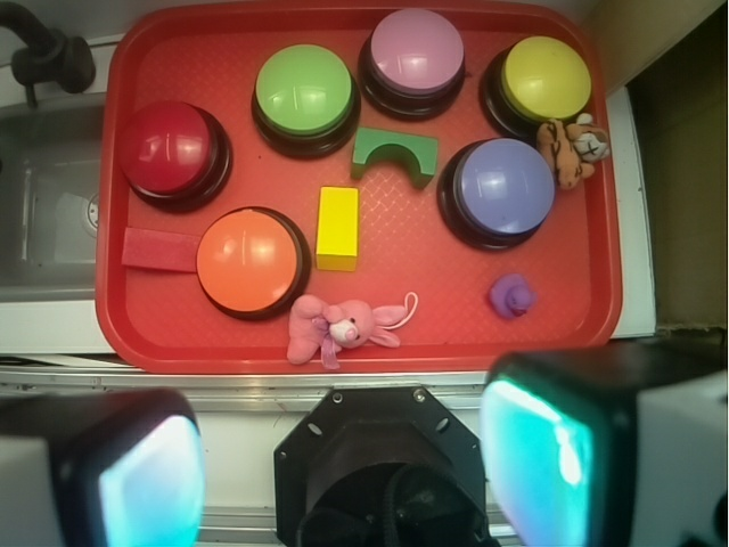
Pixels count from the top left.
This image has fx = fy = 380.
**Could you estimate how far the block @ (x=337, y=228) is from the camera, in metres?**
around 0.278 m

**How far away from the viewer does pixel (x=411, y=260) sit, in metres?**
around 0.295 m

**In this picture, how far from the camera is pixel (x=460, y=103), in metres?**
around 0.304 m

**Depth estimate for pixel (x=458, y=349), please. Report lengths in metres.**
around 0.290 m

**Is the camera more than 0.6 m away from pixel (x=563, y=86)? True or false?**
false

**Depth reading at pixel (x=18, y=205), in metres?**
around 0.296 m

